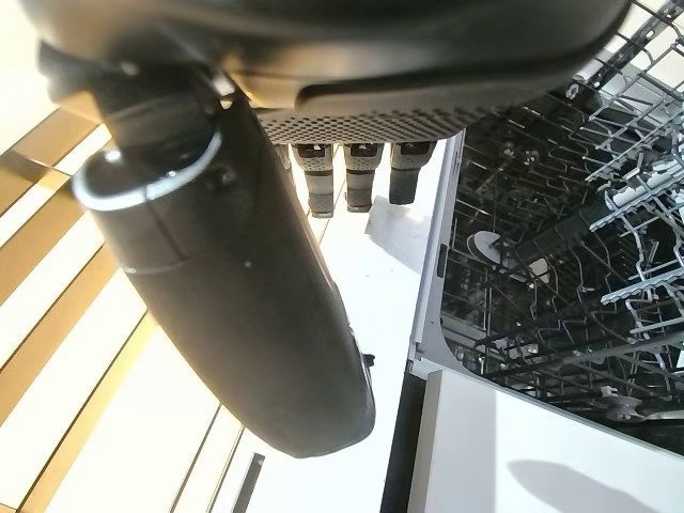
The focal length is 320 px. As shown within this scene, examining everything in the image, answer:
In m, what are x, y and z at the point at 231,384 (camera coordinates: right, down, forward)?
(-0.022, 0.025, 0.067)

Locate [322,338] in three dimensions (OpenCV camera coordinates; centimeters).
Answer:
(-0.4, 1.5, 6.4)

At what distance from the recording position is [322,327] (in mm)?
64

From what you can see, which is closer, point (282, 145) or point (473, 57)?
point (473, 57)

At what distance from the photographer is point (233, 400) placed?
71mm

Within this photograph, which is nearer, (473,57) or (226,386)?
(473,57)

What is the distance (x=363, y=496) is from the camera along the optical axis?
0.440ft

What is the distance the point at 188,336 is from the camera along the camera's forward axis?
2.40 inches

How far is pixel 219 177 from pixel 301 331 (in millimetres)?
30

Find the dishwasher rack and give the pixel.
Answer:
[556,246]

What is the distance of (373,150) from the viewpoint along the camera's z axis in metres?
0.126

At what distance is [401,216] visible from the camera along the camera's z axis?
19.8 centimetres

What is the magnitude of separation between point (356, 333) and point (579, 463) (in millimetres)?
155

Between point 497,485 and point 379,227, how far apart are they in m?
0.144

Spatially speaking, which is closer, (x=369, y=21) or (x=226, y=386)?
(x=369, y=21)

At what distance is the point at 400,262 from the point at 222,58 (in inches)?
5.91

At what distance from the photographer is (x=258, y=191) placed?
51mm

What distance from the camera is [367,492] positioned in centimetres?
13.5
